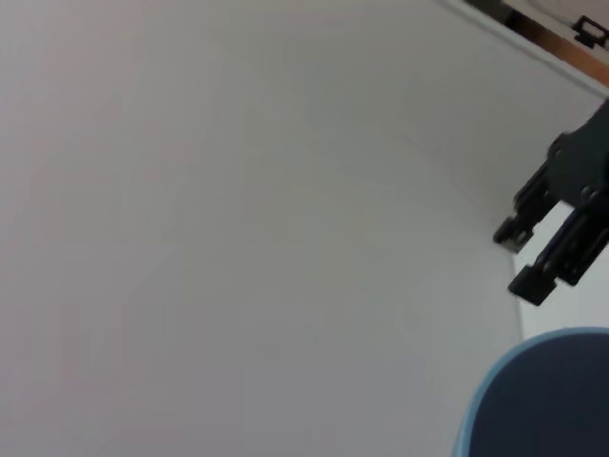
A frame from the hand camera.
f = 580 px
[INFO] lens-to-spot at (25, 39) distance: 57.3 cm.
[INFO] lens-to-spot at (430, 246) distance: 64.5 cm.
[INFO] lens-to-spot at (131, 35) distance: 64.8 cm.
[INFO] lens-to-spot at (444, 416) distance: 50.1 cm.
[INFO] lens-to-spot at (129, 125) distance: 55.9 cm.
